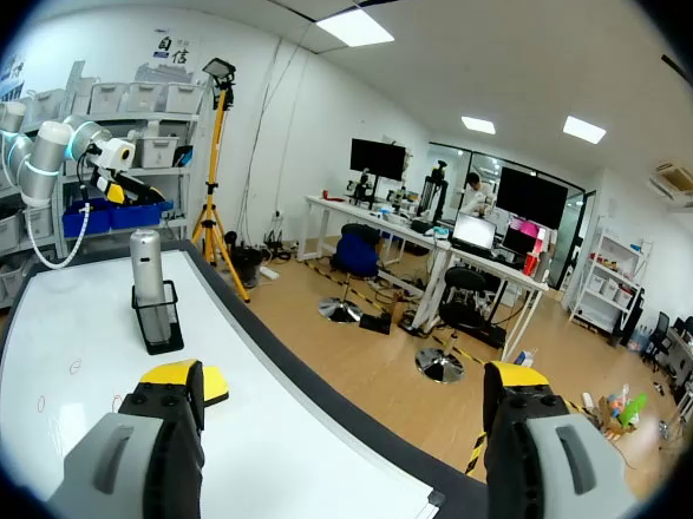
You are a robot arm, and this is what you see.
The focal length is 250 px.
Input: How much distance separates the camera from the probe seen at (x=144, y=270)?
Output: about 27.4cm
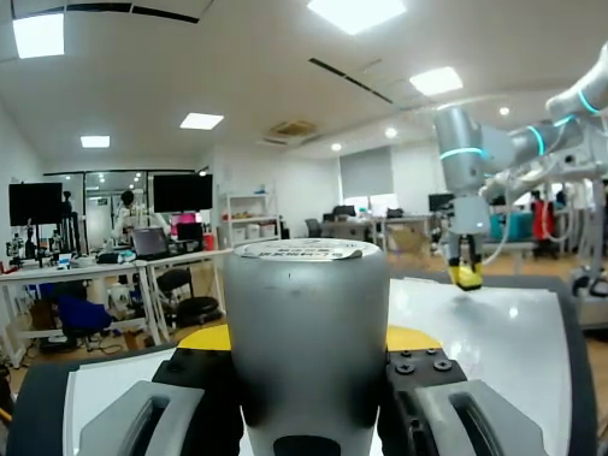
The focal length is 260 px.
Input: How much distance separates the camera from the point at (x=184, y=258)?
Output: about 187.3cm
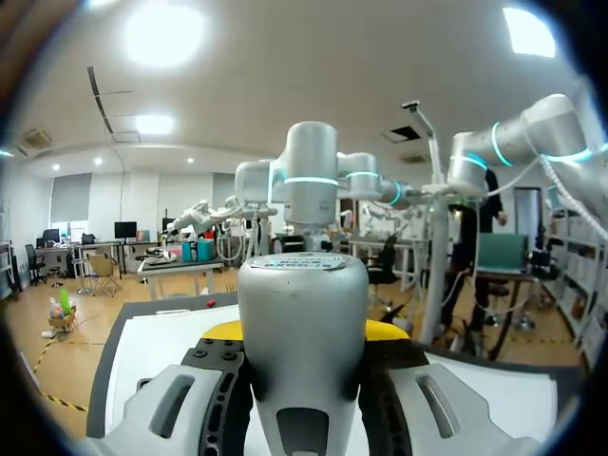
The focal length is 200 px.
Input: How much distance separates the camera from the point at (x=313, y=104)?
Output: about 229.9cm
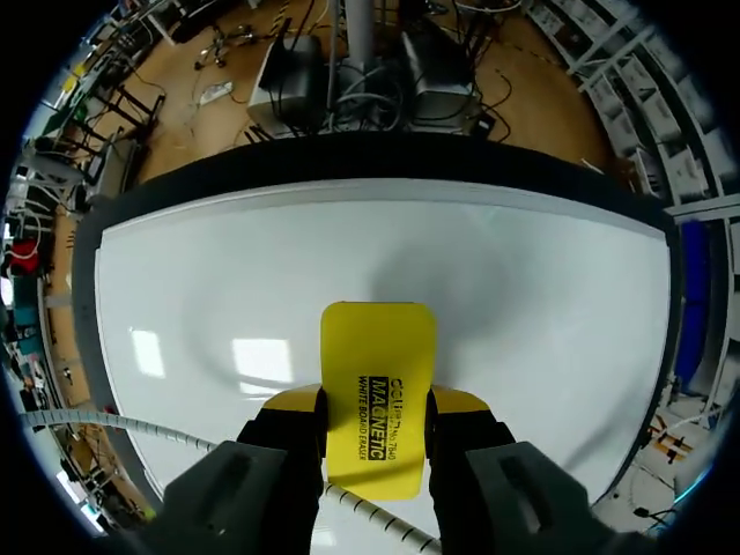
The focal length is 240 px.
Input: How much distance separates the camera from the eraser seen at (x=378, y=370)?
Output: about 9.1cm
